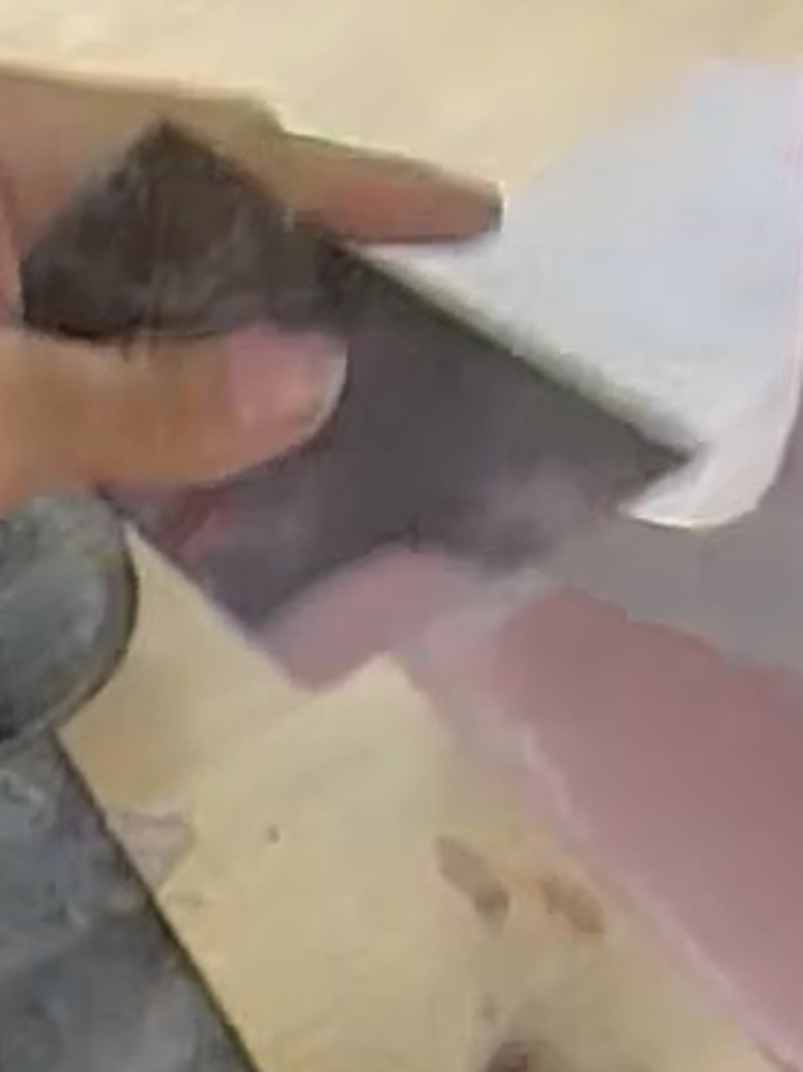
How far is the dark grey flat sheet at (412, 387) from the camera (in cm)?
32.4
